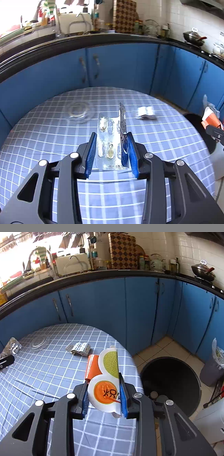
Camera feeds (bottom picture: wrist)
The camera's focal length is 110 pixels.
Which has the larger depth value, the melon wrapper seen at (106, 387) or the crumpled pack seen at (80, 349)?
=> crumpled pack
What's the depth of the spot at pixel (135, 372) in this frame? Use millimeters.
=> 218
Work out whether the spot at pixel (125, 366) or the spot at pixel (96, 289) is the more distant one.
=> spot at pixel (96, 289)
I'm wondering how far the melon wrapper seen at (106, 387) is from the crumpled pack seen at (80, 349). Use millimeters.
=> 188
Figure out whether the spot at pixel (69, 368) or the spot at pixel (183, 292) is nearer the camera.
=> spot at pixel (69, 368)
